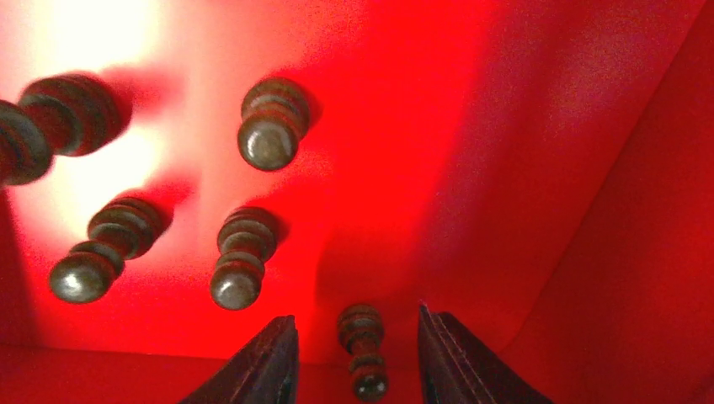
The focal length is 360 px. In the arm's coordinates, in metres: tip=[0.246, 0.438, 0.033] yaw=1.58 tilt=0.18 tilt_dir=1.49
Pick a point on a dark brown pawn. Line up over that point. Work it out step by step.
Dark brown pawn: pixel (125, 229)
Going straight down, the gripper lands at: (354, 284)
Offset right in the picture: about -0.057 m
Offset up in the picture: about 0.031 m
Picture right, in the arm's axes = (cos(yaw), sin(yaw)) = (cos(1.58), sin(1.58)) = (-0.009, 1.000)
Picture up, in the arm's axes = (-sin(yaw), cos(yaw)) = (-1.000, -0.009)
Move = offset right * picture right + offset up * picture up = -0.057 * (-0.009, 1.000) + 0.031 * (-1.000, -0.009) = (-0.030, -0.057) m
Goal = tip + move = (0.246, 0.438) + (-0.030, -0.057) = (0.216, 0.381) m
Distance to move = sqrt((-0.030)^2 + (-0.057)^2) = 0.064 m
Already lined up (within 0.02 m)? 0.064 >= 0.02, so no
